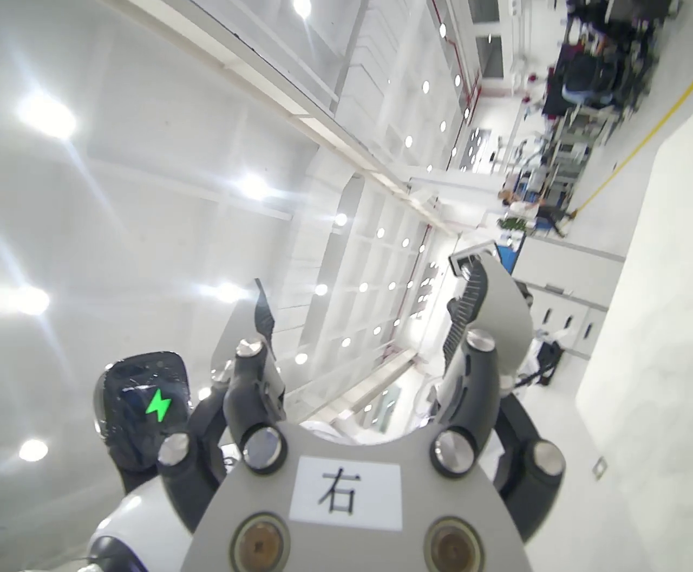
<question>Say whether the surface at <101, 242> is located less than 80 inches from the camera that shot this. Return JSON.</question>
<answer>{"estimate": false}</answer>
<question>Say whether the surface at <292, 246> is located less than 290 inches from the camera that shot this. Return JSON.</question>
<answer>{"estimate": true}</answer>
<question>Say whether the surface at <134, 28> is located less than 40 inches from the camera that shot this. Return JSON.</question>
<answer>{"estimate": false}</answer>
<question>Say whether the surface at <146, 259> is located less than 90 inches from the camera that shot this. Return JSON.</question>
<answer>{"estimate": false}</answer>
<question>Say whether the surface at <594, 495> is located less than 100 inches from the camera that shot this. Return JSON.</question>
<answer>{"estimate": true}</answer>
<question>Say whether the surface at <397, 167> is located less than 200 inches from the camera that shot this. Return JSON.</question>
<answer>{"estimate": false}</answer>
